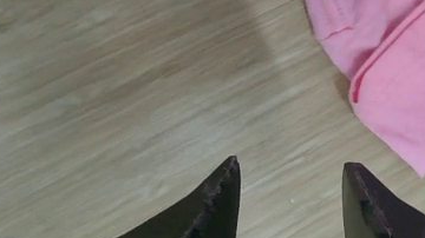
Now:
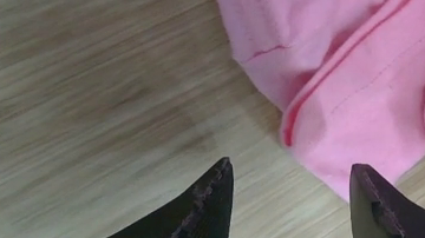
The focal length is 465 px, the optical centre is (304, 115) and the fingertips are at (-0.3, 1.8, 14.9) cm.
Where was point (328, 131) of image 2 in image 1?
[387, 100]
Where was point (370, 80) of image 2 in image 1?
[419, 57]
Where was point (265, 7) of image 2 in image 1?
out of view
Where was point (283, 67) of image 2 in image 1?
[351, 44]
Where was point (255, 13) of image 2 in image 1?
[330, 4]
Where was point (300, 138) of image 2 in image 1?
[364, 105]
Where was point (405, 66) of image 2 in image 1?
out of view
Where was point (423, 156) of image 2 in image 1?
out of view
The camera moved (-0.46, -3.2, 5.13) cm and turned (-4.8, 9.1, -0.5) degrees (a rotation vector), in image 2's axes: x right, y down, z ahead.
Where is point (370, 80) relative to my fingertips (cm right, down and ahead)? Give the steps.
Same point in image 1: (419, 57)
Lens distortion: small
Corrected for the turn = (419, 57) rotated by (4.8, -9.1, 0.5) degrees = (345, 20)
Parallax in y = 20 - 80 = -60 px
Pixels from centre = 20 - 115 = -95 px
Depth = (focal length * move down - pixels from centre * move ahead) / parallax = (465 * (-3.2) - (-95) * 5.13) / (-60) = (-1488 - (-487.35)) / (-60) = -1000.65 / (-60) = 16.7 cm
Right of the camera = (x - centre x) * depth / focal length = (370 - 304) * 16.7 / 465 = 2.4 cm
Down from the camera = (y - centre y) * depth / focal length = (80 - 115) * 16.7 / 465 = -1.3 cm
From the fingertips = (right, down, depth) - fingertips = (2.4, -1.3, 16.7) - (-0.3, 1.8, 14.9) = (2.7, -3.1, 1.8) cm
Between the fingers? no
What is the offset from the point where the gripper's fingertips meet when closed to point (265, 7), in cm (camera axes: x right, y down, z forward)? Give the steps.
Same point in image 1: out of view, so can't triangulate
Estimated depth ≈ 13.2 cm
Right of the camera = (x - centre x) * depth / focal length = (265 - 304) * 13.2 / 465 = -1.1 cm
Down from the camera = (y - centre y) * depth / focal length = (7 - 115) * 13.2 / 465 = -3.1 cm
From the fingertips = (right, down, depth) - fingertips = (-1.1, -3.1, 13.2) - (-0.3, 1.8, 14.9) = (-0.8, -4.9, -1.7) cm
Between the fingers? no
